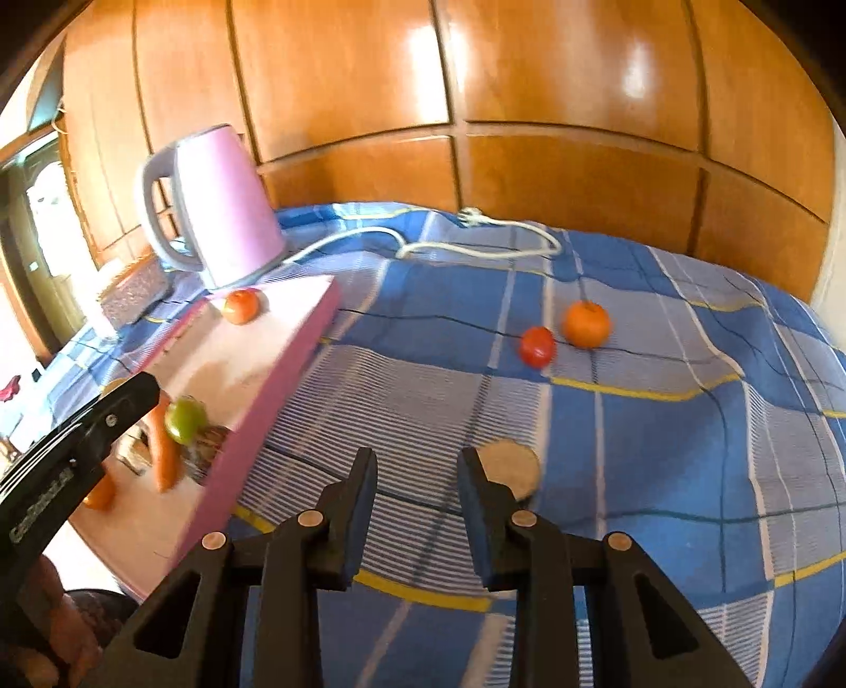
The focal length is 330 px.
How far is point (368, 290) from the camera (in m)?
0.329
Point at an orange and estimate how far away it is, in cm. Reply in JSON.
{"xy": [586, 323], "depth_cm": 22.0}
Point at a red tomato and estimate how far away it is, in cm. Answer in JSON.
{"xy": [535, 342], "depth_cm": 21.6}
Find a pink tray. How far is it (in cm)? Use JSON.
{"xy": [242, 371], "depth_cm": 25.3}
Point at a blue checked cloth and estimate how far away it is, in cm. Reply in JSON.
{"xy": [680, 424], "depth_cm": 16.3}
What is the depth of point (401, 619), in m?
0.110
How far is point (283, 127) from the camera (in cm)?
42.6
